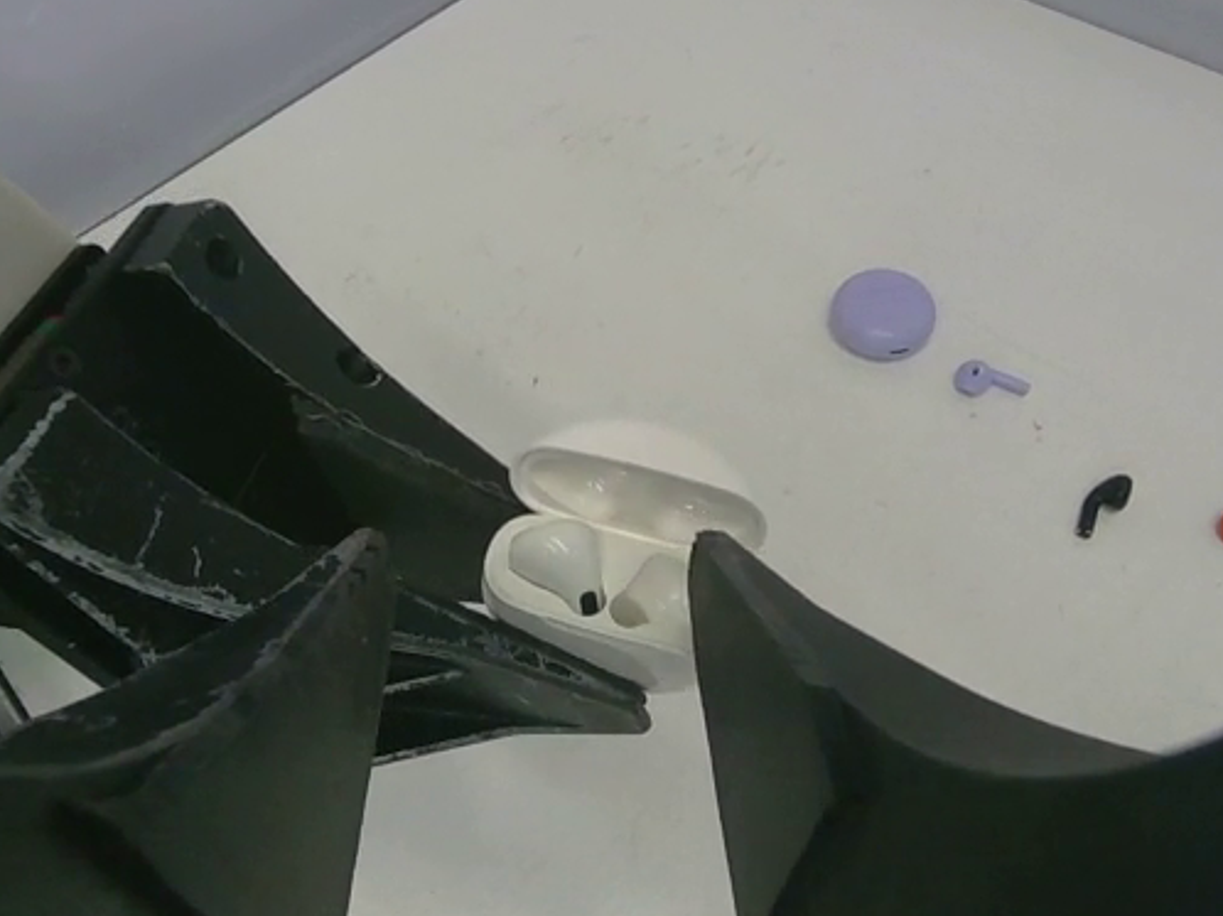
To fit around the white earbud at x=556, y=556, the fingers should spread 17 millimetres.
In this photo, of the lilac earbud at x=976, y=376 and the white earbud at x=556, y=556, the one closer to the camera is the white earbud.
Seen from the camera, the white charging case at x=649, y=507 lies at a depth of 175 millimetres.
